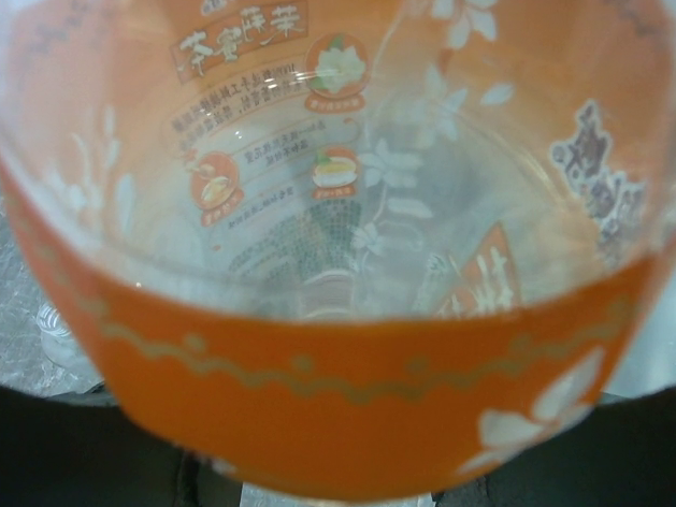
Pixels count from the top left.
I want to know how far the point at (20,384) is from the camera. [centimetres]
47.1 centimetres
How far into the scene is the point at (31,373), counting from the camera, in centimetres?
47.7 centimetres
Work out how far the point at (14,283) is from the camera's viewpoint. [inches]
20.8 inches
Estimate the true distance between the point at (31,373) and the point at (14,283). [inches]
5.0 inches
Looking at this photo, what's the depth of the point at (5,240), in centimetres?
55.7 centimetres
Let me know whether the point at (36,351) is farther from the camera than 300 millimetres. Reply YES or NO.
YES
